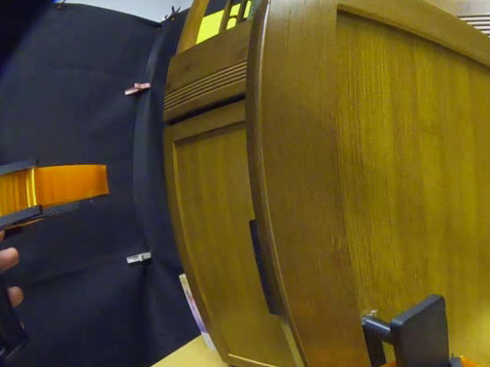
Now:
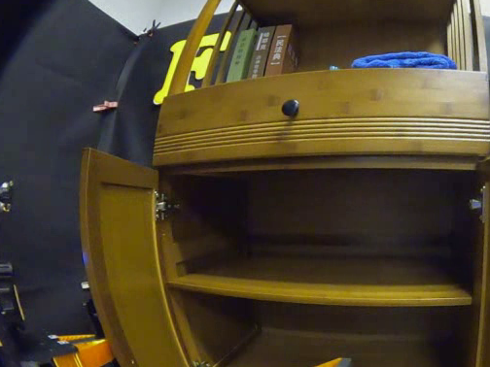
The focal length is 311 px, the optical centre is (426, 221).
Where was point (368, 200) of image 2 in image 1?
hidden
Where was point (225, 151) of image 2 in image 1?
[226, 92]
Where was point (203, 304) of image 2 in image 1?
hidden
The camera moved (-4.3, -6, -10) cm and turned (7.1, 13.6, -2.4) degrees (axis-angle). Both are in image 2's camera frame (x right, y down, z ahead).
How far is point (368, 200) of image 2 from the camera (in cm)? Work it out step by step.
Same point in image 1: hidden, so can't triangulate
Depth ≈ 81.5 cm
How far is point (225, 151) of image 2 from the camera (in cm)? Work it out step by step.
Same point in image 1: (226, 92)
Lens distortion: too large to triangulate
Depth ≈ 38.2 cm
